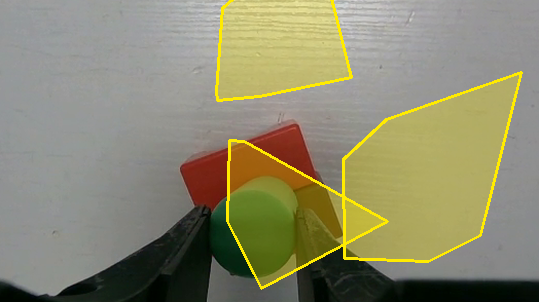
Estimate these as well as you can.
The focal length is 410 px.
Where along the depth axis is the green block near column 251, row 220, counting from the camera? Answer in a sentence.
The green block near column 251, row 220 is at a depth of 0.138 meters.
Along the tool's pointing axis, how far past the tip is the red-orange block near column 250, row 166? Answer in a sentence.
The forward offset of the red-orange block near column 250, row 166 from the gripper's fingertips along the gripper's axis is 0.040 meters.
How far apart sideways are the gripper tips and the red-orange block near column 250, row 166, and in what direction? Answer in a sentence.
Laterally, the red-orange block near column 250, row 166 lies away from the gripper tips by 0.004 meters left.
